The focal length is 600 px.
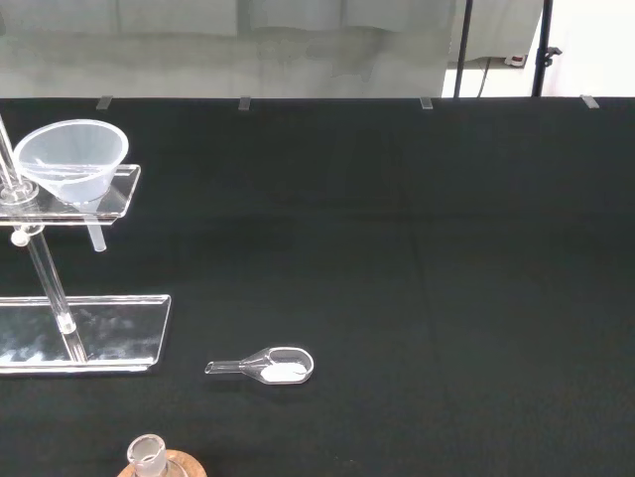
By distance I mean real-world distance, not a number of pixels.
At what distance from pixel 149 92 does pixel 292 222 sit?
21.02 inches

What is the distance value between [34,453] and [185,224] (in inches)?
13.02

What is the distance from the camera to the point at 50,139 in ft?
1.71

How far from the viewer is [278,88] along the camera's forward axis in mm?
1208

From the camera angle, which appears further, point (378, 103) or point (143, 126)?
point (378, 103)

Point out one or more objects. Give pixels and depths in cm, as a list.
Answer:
- pale wall (298, 49): 116.0 cm

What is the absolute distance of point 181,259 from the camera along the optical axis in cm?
73.1

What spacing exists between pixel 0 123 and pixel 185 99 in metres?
0.57

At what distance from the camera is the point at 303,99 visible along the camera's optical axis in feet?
3.45

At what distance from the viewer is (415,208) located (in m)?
0.82

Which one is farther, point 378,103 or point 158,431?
point 378,103

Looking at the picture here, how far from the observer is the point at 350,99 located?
1054 mm

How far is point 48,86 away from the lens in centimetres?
117.2

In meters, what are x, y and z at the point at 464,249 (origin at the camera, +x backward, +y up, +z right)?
(-0.759, -0.013, 0.181)

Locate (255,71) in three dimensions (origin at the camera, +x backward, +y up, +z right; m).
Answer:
(-1.181, 0.327, -0.126)

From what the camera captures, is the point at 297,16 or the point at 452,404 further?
the point at 297,16

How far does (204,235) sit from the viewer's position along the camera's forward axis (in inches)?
30.21

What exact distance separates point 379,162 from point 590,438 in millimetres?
482
